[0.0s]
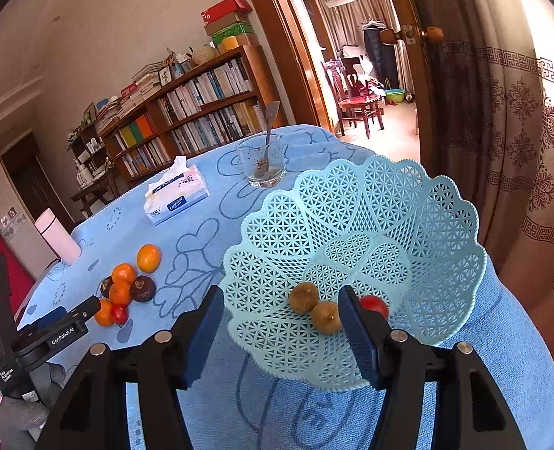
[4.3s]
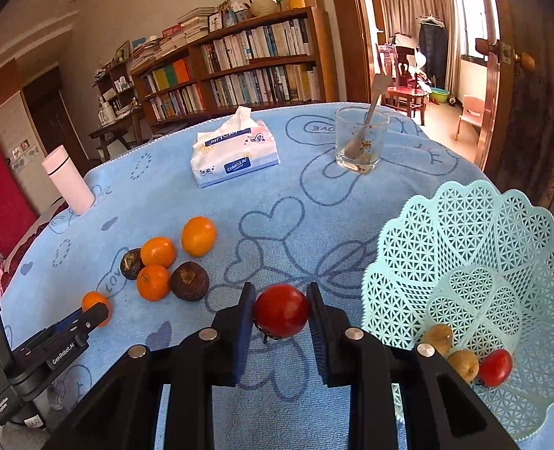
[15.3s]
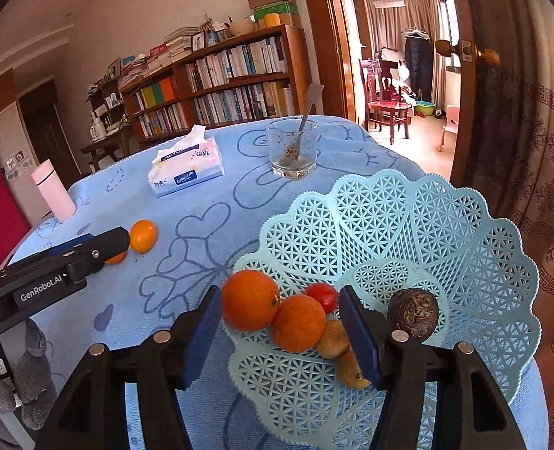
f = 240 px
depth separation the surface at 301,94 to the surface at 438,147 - 103.1 cm.
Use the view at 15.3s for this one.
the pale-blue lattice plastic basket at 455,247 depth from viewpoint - 15.4 cm.
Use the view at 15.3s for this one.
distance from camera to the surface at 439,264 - 16.2 cm.
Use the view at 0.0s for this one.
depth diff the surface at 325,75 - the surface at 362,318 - 215.7 cm.
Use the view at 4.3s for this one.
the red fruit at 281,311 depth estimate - 10.4 cm.
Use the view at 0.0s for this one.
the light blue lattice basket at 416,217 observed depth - 19.3 cm.
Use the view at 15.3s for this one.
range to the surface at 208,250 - 25.2 cm.
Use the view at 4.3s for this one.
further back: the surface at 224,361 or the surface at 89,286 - The surface at 89,286.
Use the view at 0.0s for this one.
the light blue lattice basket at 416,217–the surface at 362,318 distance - 15.2 cm.
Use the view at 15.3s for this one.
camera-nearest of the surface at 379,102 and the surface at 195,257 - The surface at 195,257.
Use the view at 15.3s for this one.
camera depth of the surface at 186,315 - 8.8 cm.
